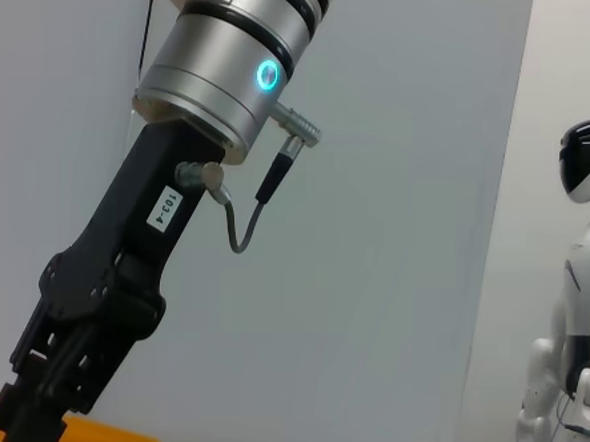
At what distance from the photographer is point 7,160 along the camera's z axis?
26.51 inches

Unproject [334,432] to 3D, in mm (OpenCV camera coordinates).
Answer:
(41, 218, 844)

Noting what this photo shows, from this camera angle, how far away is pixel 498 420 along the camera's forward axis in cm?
248.5

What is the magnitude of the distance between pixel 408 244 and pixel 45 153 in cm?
37.1

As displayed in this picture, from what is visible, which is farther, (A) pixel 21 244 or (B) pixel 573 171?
(B) pixel 573 171

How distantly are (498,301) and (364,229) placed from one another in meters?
1.774

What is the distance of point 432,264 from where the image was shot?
837 millimetres

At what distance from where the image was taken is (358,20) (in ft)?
2.853

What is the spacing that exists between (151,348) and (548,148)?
1946 mm

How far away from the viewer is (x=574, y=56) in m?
2.593

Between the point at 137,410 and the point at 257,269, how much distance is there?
20.7 cm

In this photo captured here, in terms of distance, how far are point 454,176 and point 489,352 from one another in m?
1.787

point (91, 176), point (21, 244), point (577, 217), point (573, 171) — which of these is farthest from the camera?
point (577, 217)

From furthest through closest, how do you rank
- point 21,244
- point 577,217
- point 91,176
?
1. point 577,217
2. point 91,176
3. point 21,244

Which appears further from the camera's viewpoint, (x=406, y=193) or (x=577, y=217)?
(x=577, y=217)

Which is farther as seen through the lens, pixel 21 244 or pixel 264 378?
pixel 264 378

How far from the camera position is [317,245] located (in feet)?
2.825

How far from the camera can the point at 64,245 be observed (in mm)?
804

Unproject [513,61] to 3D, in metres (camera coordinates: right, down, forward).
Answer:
(0.218, -0.160, 0.843)

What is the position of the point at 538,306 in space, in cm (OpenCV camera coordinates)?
(72.0, 25.6, 248.9)

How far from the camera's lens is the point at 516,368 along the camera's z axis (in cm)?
248.9

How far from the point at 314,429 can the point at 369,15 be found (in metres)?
0.438

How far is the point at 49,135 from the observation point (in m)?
0.737
